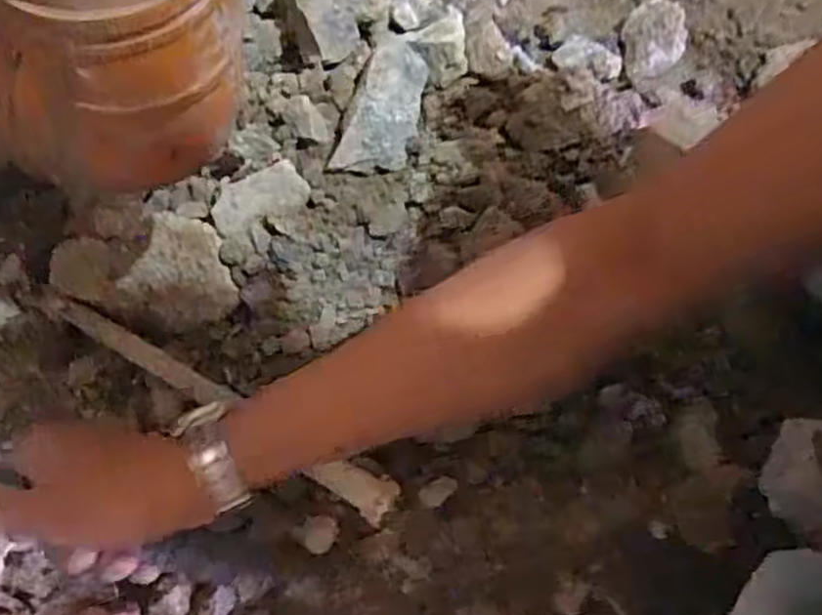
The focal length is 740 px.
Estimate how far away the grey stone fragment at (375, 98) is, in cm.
55.4
